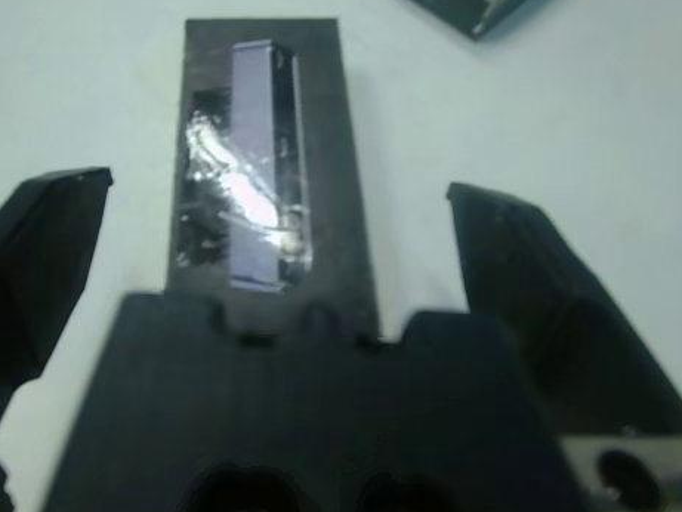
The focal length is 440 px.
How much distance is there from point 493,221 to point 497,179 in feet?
0.25

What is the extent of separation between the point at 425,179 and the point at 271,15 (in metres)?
0.10

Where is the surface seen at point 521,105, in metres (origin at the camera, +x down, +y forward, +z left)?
(-0.060, 0.178, -0.071)

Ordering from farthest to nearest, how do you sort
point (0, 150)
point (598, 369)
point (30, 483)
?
1. point (0, 150)
2. point (30, 483)
3. point (598, 369)

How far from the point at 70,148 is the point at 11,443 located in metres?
0.10

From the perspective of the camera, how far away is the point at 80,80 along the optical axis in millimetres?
161

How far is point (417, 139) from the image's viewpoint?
0.17m

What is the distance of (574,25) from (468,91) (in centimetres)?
6.6

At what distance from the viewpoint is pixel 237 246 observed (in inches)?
4.52

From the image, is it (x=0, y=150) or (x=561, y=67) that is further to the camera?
(x=561, y=67)

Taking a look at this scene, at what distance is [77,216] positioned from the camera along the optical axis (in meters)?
0.09

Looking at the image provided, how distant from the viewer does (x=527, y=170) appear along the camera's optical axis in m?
0.17

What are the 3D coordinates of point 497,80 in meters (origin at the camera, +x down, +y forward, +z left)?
(-0.072, 0.182, -0.063)

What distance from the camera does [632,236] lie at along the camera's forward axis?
0.16m

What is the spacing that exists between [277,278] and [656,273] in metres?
0.13

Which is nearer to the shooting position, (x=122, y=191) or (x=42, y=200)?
(x=42, y=200)

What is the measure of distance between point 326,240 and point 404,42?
0.11 meters

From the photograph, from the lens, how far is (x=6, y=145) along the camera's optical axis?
147mm

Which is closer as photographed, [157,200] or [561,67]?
[157,200]

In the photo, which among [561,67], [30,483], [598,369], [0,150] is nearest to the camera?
[598,369]

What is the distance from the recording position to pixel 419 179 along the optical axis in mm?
161

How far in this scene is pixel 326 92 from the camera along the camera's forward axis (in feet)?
0.45

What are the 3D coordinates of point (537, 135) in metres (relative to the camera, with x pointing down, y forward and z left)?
(-0.046, 0.174, -0.074)
